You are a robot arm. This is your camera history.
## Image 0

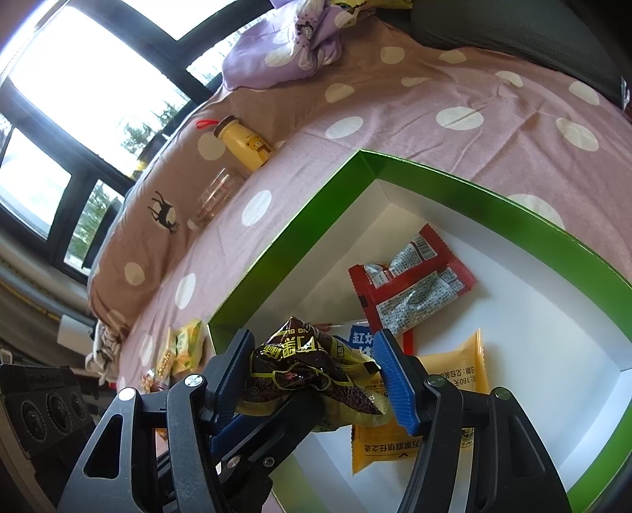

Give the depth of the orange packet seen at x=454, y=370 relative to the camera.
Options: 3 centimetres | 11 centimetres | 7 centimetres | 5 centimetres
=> 11 centimetres
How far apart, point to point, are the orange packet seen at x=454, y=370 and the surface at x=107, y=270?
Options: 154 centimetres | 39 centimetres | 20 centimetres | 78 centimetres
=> 78 centimetres
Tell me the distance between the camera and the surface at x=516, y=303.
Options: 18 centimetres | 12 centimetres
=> 12 centimetres
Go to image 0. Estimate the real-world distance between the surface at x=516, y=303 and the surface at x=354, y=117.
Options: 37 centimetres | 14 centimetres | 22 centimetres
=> 37 centimetres
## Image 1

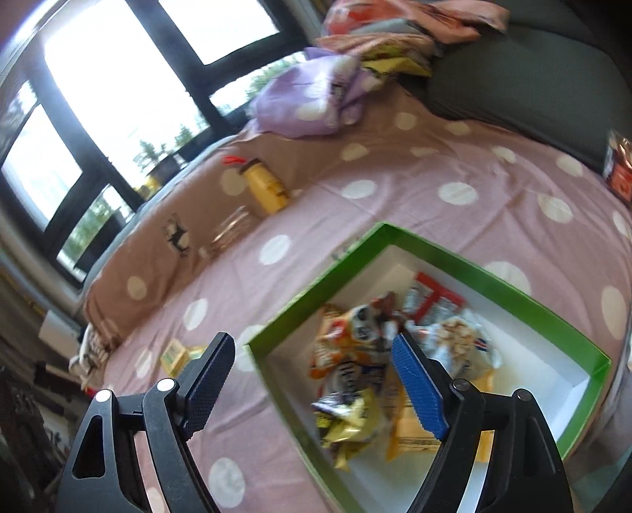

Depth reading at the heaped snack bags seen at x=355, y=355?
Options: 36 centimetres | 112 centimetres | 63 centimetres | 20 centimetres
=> 20 centimetres
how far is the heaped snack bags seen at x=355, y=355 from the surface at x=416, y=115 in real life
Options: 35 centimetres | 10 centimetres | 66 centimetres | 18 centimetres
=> 66 centimetres
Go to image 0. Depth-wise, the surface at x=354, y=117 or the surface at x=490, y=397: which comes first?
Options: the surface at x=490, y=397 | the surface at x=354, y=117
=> the surface at x=490, y=397
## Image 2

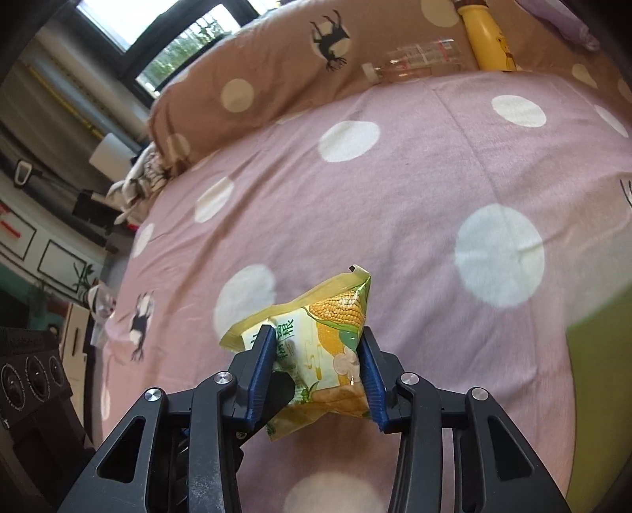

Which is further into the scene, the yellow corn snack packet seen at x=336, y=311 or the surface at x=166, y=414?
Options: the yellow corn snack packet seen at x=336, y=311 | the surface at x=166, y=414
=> the yellow corn snack packet seen at x=336, y=311
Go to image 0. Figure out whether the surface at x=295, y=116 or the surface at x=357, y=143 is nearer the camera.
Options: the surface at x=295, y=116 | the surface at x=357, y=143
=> the surface at x=357, y=143
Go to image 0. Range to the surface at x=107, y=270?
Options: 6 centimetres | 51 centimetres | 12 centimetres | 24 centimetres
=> 51 centimetres
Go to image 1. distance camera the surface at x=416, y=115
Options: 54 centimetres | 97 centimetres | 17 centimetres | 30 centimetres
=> 54 centimetres
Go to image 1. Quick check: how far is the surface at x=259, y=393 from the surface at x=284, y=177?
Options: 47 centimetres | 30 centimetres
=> 47 centimetres
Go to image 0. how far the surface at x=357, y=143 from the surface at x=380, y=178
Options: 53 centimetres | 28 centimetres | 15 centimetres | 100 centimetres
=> 15 centimetres
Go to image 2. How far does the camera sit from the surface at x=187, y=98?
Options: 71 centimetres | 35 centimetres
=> 35 centimetres
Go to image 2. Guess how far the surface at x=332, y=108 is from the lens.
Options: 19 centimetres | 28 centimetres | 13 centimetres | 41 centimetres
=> 28 centimetres
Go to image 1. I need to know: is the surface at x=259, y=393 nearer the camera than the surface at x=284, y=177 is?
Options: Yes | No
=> Yes
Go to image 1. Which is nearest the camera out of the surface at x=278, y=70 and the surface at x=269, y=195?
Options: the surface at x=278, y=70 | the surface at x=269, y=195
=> the surface at x=269, y=195
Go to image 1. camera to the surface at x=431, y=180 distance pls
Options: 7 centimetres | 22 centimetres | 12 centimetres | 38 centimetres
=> 38 centimetres
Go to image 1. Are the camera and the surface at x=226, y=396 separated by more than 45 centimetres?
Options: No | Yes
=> No
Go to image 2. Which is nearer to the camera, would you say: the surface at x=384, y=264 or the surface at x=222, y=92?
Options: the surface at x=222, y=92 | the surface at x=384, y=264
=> the surface at x=384, y=264
